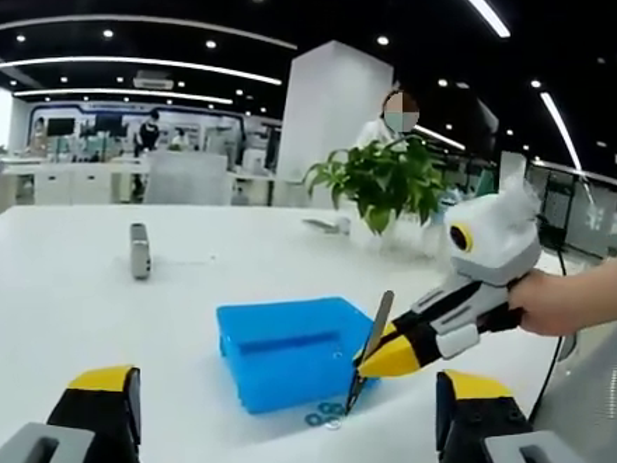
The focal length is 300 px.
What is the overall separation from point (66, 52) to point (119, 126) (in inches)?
67.72

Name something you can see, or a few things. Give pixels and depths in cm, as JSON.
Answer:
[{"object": "potted plant", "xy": [386, 180], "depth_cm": 67.9}]

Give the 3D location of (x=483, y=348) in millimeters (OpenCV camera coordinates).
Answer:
(275, 181, 378)

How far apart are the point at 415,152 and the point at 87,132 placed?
211.14 inches

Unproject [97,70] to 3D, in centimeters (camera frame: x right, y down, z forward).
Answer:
(-363.2, -282.0, 360.8)

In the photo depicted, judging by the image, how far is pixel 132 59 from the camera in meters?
3.43

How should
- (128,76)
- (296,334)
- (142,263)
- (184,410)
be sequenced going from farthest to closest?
(128,76), (142,263), (296,334), (184,410)

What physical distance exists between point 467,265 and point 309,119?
3169mm

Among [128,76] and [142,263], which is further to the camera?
[128,76]

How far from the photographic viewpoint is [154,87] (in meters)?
4.18

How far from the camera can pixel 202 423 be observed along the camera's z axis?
0.21m

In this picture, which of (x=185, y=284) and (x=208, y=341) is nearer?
(x=208, y=341)

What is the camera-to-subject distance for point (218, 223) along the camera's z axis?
86.7 cm

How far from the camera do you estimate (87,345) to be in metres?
0.25

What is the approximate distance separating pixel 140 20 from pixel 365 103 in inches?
113.88

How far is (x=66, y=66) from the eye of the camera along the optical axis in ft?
10.45

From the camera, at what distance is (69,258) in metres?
0.43

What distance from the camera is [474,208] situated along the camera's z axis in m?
0.21
